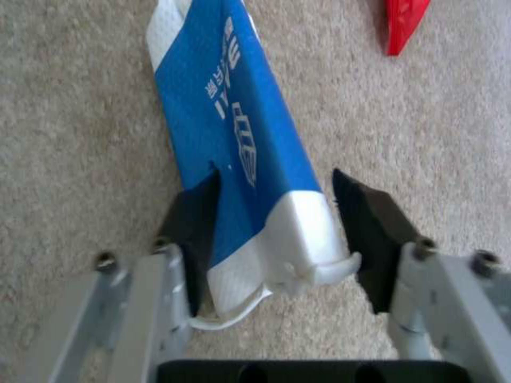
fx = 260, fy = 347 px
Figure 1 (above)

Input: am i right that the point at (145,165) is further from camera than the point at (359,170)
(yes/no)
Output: no
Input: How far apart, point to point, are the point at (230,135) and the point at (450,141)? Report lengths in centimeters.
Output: about 28.6 centimetres
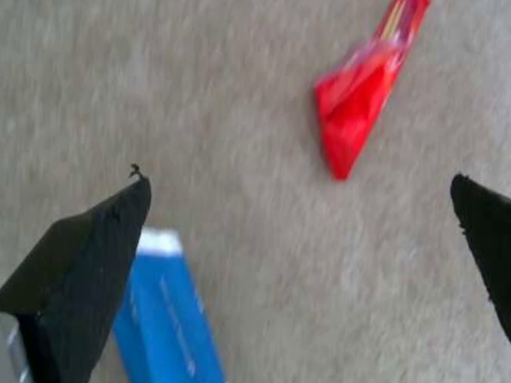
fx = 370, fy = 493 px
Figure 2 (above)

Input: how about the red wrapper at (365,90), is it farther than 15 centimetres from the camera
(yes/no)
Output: yes
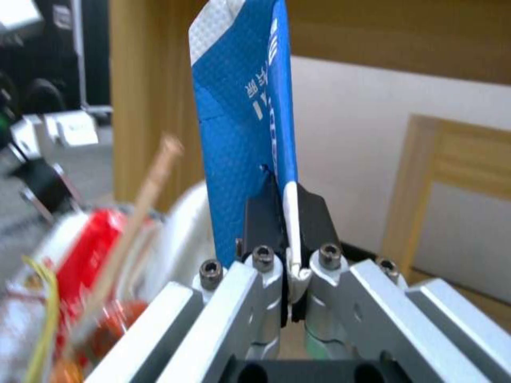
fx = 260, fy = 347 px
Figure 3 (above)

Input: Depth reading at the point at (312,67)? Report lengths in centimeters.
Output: about 99.5 centimetres
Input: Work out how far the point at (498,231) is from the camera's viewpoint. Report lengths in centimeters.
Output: about 86.8 centimetres
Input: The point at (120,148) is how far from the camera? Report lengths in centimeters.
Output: about 55.1 centimetres
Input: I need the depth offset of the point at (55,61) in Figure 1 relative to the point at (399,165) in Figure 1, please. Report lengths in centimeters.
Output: about -12.0 centimetres
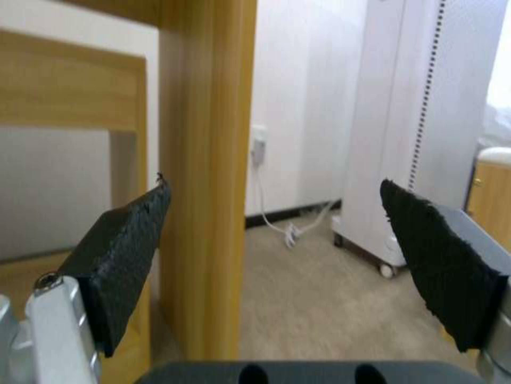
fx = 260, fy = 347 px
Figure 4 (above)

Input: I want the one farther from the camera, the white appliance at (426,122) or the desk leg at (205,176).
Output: the white appliance
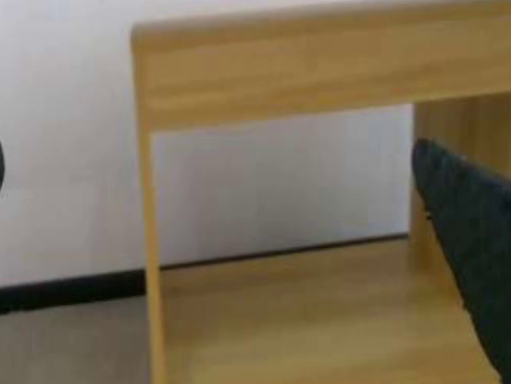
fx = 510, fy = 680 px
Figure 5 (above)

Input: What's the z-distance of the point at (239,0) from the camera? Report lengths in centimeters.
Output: about 105.1 centimetres
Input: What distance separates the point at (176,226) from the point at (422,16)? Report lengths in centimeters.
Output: about 65.6 centimetres
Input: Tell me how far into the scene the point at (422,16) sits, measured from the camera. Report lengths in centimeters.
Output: about 65.5 centimetres
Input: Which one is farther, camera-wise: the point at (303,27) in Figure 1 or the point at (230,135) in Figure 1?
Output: the point at (303,27) in Figure 1
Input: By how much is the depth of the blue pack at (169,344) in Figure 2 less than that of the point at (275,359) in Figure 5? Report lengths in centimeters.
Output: 55.2 centimetres
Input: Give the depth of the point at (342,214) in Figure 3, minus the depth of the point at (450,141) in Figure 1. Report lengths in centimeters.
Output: 75.3 centimetres
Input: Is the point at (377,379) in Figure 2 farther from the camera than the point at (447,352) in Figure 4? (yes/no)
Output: no
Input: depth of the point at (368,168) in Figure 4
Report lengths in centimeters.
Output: about 100.4 centimetres
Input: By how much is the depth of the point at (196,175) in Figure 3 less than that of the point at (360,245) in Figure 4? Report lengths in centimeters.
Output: 22.1 centimetres
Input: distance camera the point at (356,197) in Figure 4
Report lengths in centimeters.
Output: about 105.4 centimetres
